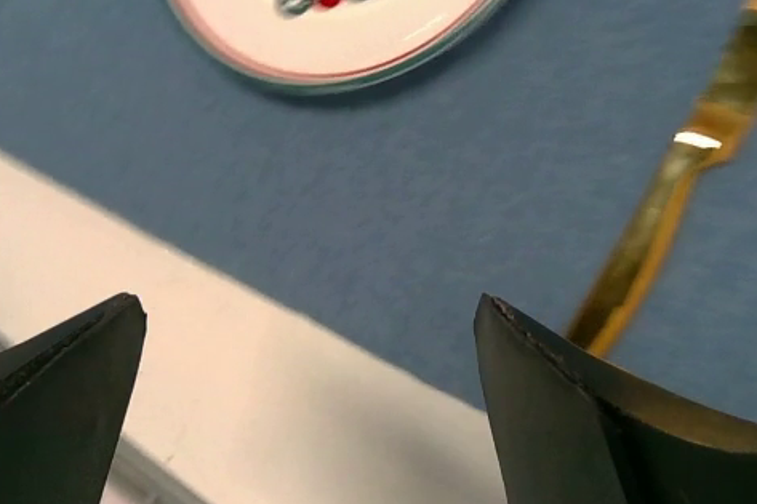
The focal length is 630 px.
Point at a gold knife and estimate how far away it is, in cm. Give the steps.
Position in the image: (719, 119)
Endpoints: (703, 92), (756, 121)
Span in the image = sqrt((756 - 703)^2 + (121 - 92)^2) = 60 px
True span ≈ 2.0 cm
Depth = focal length * true span / span in the image = 630 * 2.0 / 60 = 21.0 cm
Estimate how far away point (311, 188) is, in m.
0.286
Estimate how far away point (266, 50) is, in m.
0.283
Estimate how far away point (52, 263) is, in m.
0.358
